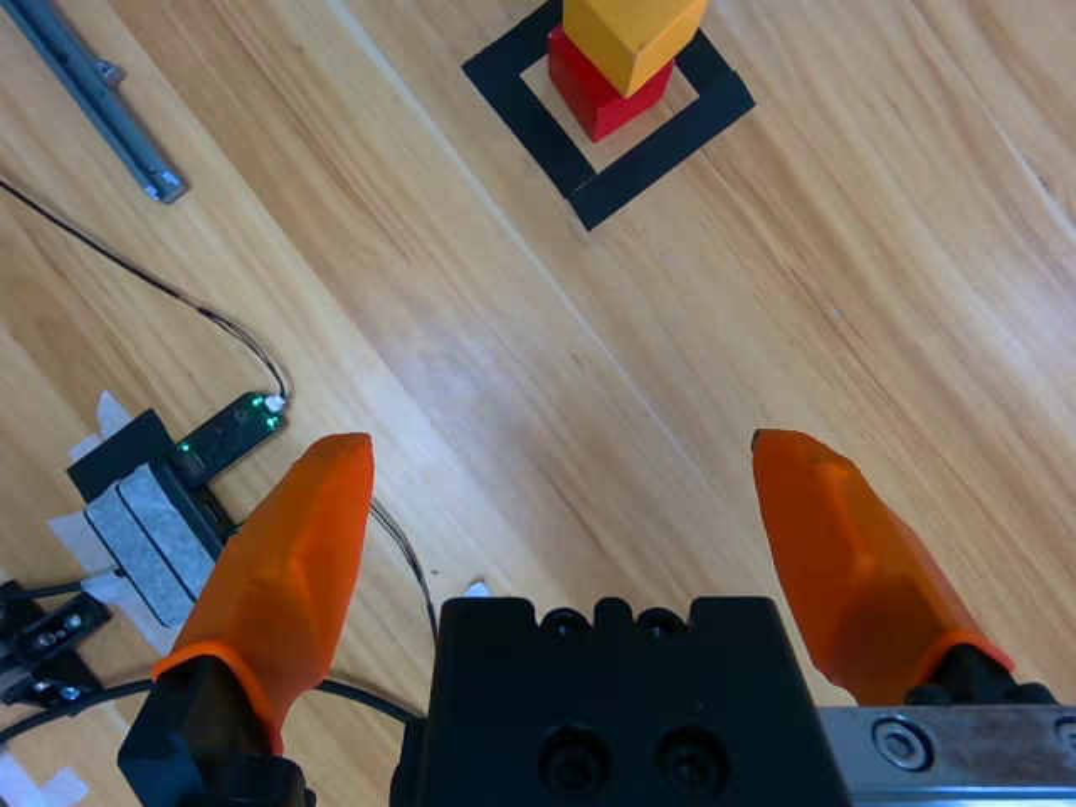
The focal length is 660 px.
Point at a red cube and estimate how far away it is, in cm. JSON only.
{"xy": [597, 93], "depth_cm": 28.1}
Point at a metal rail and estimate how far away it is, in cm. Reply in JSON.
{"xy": [101, 100], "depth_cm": 30.9}
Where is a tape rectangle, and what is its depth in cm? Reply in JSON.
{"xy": [631, 168], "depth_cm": 32.2}
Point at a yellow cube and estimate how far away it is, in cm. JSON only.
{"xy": [631, 37], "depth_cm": 24.1}
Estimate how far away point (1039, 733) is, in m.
0.074
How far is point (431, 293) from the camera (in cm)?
32.6
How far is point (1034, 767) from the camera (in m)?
0.072
